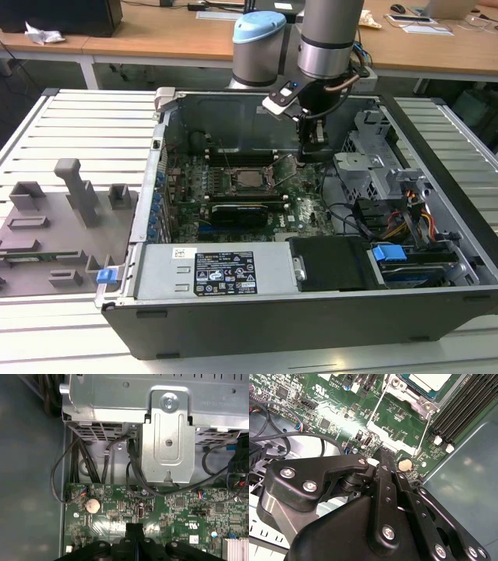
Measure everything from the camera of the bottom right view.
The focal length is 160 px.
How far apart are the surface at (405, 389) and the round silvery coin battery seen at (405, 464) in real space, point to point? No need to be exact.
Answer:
That's roughly 10 centimeters.
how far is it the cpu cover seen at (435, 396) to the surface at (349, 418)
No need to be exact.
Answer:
Looks like 10 centimeters.
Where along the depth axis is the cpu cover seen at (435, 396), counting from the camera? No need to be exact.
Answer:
Roughly 17 centimeters.
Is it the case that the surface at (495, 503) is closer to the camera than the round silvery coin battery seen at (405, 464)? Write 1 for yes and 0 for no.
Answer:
1
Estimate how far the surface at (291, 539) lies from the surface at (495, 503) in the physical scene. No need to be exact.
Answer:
Looks like 15 centimeters.
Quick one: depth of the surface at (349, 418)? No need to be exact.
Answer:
Its depth is about 20 centimeters.
